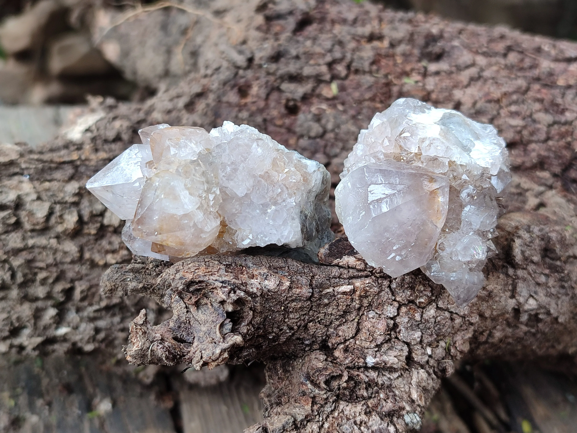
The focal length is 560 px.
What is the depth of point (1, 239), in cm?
16.6
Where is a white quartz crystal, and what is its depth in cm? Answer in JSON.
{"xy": [215, 193], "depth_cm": 13.2}
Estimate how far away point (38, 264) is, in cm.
17.0
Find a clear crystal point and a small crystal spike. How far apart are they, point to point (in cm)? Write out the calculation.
Clear crystal point: pixel (412, 219), depth ≈ 12.6 cm
Small crystal spike: pixel (122, 181), depth ≈ 13.4 cm
Gap in the image plane ≈ 6.8 cm
Depth gap = 13.4 - 12.6 = 0.8 cm
Total distance = sqrt(gap in the image plane^2 + depth gap^2) = sqrt(6.8^2 + 0.8^2) = 6.8 cm
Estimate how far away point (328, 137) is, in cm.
19.3
